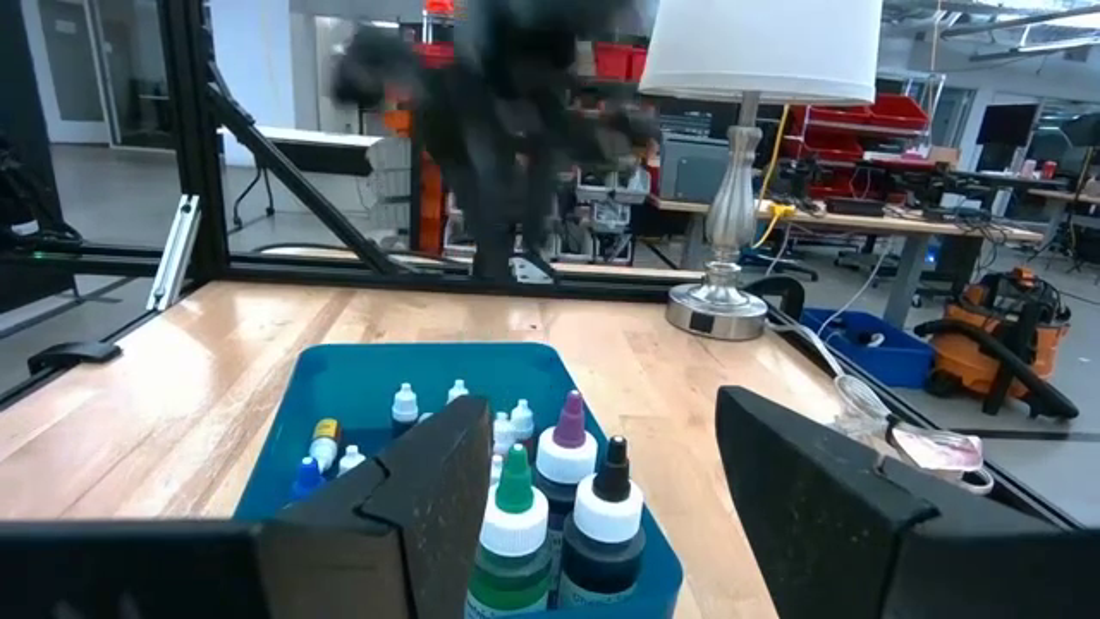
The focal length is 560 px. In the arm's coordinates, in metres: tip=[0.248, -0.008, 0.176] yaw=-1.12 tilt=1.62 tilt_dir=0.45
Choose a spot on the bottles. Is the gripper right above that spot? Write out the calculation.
Bottles: pixel (564, 473)
Going straight down, the gripper lands: below the picture
Error right in the picture ≈ 0.003 m
Error up in the picture ≈ 0.119 m
Picture right, in the arm's axes = (cos(yaw), sin(yaw)) = (cos(-1.12), sin(-1.12)) = (0.436, -0.900)
Picture up, in the arm's axes = (-sin(yaw), cos(yaw)) = (0.900, 0.436)
Move = error right × picture right + error up × picture up = 0.003 × (0.436, -0.900) + 0.119 × (0.900, 0.436) = (0.108, 0.049) m
New position = tip + move = (0.248, -0.008) + (0.108, 0.049) = (0.356, 0.041) m
Distance to move = √(0.108² + 0.049²) = 0.119 m
Lined up (within 0.02 m)? 0.119 ≥ 0.02, so no
